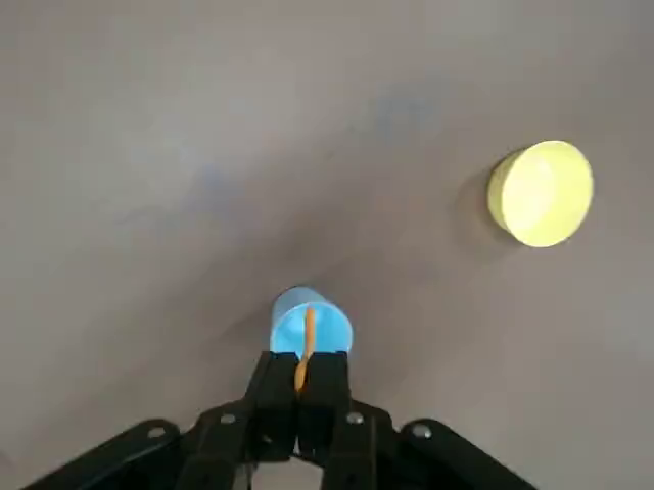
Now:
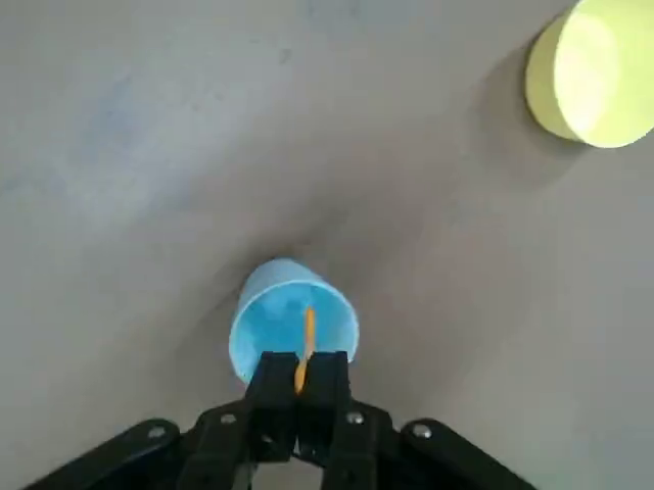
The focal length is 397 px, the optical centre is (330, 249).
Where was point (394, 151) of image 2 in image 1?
[390, 229]
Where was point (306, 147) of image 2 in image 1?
[331, 219]
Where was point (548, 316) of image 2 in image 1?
[487, 360]
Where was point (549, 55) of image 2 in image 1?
[500, 183]
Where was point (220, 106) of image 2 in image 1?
[280, 186]
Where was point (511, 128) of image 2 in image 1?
[473, 222]
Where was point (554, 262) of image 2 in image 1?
[495, 320]
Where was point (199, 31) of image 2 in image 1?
[275, 138]
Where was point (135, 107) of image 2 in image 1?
[226, 180]
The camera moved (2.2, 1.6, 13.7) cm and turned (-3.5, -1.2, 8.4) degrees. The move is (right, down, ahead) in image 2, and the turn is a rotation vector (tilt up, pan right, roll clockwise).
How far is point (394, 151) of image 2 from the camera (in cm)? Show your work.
In image 1: (390, 229)
Lens distortion: small
Without the rotation = (390, 229) rotated by (3.5, 1.2, -8.4) degrees = (393, 195)
Shift in y = 195 - 151 = 44 px
Pixels from centre = 195 - 249 = -54 px
Depth = (focal length * move down - pixels from centre * move ahead) / shift = (397 * 1.6 - (-54) * 13.7) / 44 = (635.2 - (-739.8)) / 44 = 1375 / 44 = 31.2 cm
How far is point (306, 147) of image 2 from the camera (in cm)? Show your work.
In image 1: (331, 219)
Lens distortion: small
Without the rotation = (331, 219) rotated by (3.5, 1.2, -8.4) degrees = (333, 194)
Shift in y = 194 - 147 = 47 px
Pixels from centre = 194 - 249 = -55 px
Depth = (focal length * move down - pixels from centre * move ahead) / shift = (397 * 1.6 - (-55) * 13.7) / 47 = (635.2 - (-753.5)) / 47 = 1388.7 / 47 = 29.5 cm
